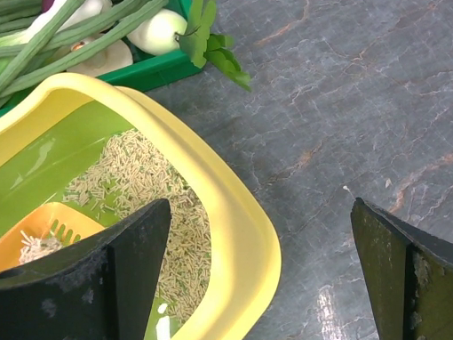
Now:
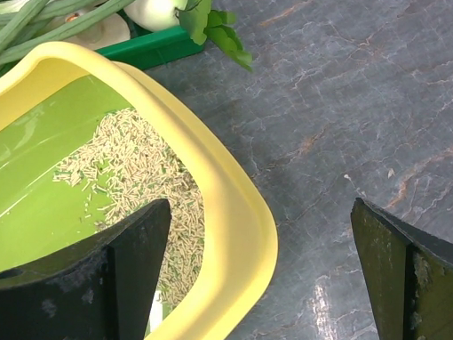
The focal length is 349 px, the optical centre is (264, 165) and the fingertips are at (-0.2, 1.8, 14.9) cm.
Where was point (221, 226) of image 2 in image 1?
[226, 238]
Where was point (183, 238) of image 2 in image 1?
[189, 253]
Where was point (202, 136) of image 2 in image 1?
[203, 154]
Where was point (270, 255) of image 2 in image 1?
[274, 267]
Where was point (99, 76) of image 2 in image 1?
[104, 101]
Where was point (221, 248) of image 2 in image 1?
[227, 260]
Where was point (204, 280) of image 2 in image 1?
[211, 292]
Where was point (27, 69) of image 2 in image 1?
[39, 99]
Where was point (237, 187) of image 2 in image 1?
[239, 201]
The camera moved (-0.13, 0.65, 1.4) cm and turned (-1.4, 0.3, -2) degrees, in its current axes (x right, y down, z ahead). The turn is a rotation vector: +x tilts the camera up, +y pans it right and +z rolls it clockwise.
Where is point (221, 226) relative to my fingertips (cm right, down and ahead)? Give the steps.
Same point in image 1: (226, 238)
Lens distortion: small
With the camera's turn undone = (226, 238) rotated by (1.4, -0.3, 2) degrees = (222, 228)
Parallax in y = 228 - 226 = 2 px, too small to triangulate
Estimated depth ~ 22.0 cm
Right of the camera = (x - centre x) * depth / focal length = (221 - 264) * 22.0 / 349 = -2.7 cm
Down from the camera = (y - centre y) * depth / focal length = (226 - 165) * 22.0 / 349 = 3.8 cm
From the fingertips = (right, down, depth) - fingertips = (-2.7, 3.8, 22.0) - (-0.2, 1.8, 14.9) = (-2.5, 2.0, 7.1) cm
Is that point where the fingertips would close? no
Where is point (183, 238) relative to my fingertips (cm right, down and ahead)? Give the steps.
Same point in image 1: (189, 253)
Lens distortion: small
With the camera's turn undone = (189, 253) rotated by (1.4, -0.3, 2) degrees = (185, 241)
Parallax in y = 241 - 238 = 3 px, too small to triangulate
Estimated depth ~ 36.0 cm
Right of the camera = (x - centre x) * depth / focal length = (183 - 264) * 36.0 / 349 = -8.4 cm
Down from the camera = (y - centre y) * depth / focal length = (238 - 165) * 36.0 / 349 = 7.5 cm
From the fingertips = (right, down, depth) - fingertips = (-8.4, 7.5, 36.0) - (-0.2, 1.8, 14.9) = (-8.2, 5.7, 21.1) cm
Is that point where the fingertips would close? no
